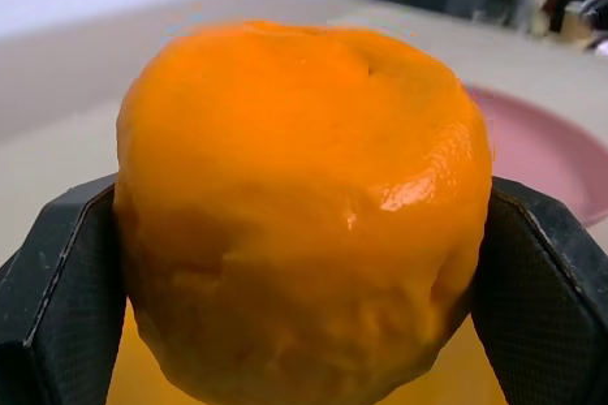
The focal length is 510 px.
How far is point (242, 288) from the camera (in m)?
0.064
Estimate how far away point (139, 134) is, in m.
0.072
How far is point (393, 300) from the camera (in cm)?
6.6
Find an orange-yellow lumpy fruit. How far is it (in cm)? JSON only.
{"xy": [302, 219], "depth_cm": 6.2}
